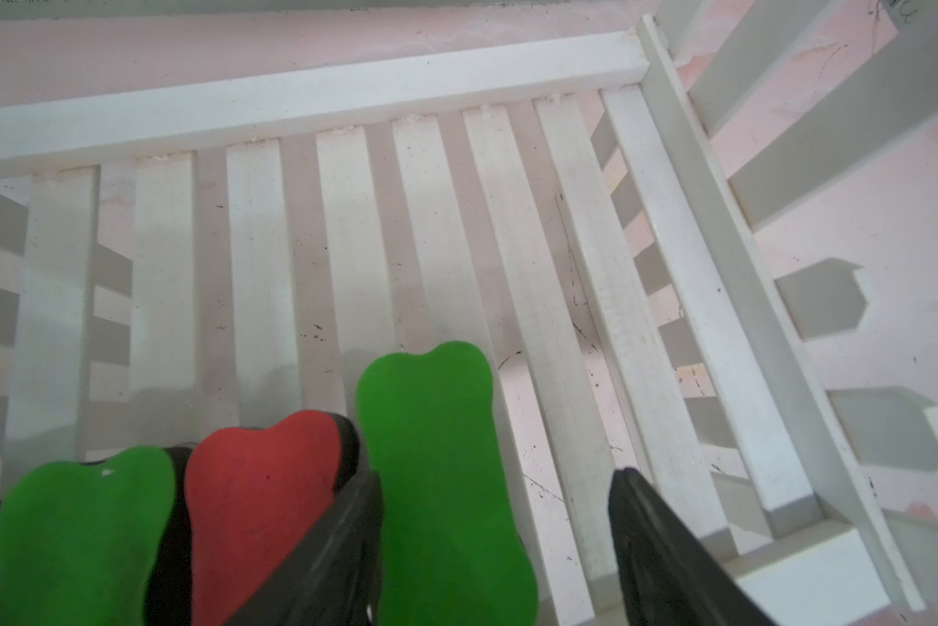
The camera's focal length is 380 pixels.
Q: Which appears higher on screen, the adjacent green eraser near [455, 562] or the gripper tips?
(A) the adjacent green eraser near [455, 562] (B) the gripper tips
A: (B)
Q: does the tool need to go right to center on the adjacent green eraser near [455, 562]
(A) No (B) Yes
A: (A)
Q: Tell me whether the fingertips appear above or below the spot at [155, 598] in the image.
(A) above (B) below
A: (A)
